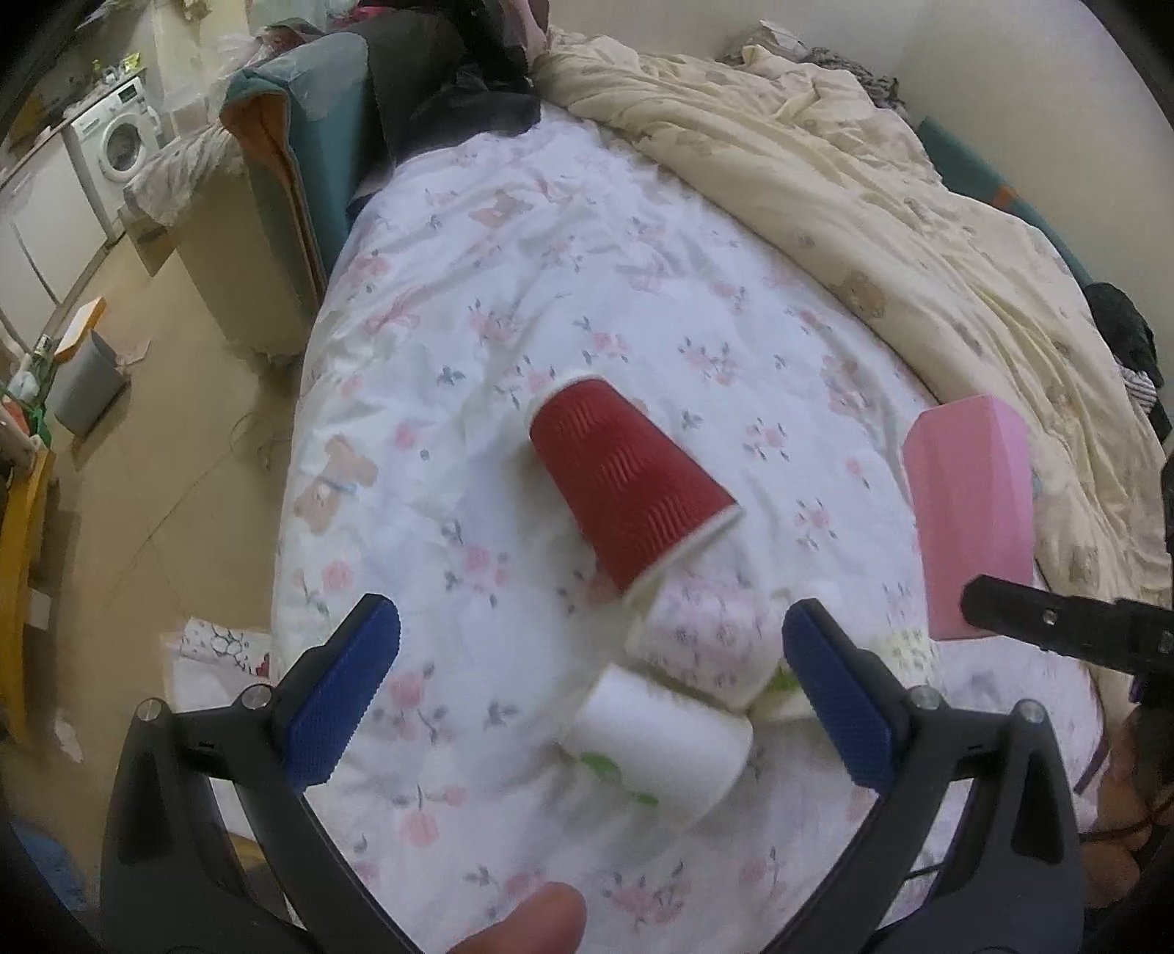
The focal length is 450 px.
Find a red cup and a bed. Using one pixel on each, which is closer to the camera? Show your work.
Red cup: pixel (628, 485), depth ≈ 22.9 cm
Bed: pixel (514, 294), depth ≈ 36.2 cm
Compare the depths: 22.9 < 36.2
Closer to the camera: red cup
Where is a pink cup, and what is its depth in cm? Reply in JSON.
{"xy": [969, 514], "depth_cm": 12.8}
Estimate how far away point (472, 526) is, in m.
0.266
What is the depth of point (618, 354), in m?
0.352
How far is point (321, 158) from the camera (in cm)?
27.0
